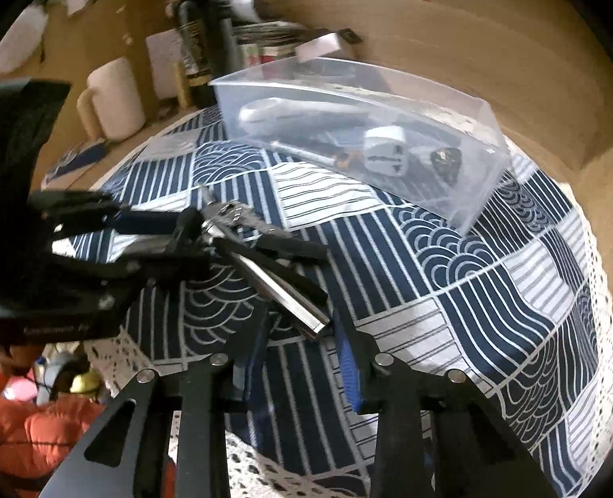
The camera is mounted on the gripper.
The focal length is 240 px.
The distance between the camera and the point at (298, 431) comes out to 88 millimeters.
The distance between the camera and the point at (341, 171) comes out to 196 millimeters.
The distance between the camera and the point at (436, 133) comes out to 124 millimeters.
The distance between the camera and the point at (275, 374) comes out to 106 millimeters.
The distance between the camera and the point at (145, 218) comes out to 137 millimeters.
The distance between the camera and the point at (405, 210) comes out to 174 millimeters.
The scene depth at the point at (132, 339) is 111 millimeters.
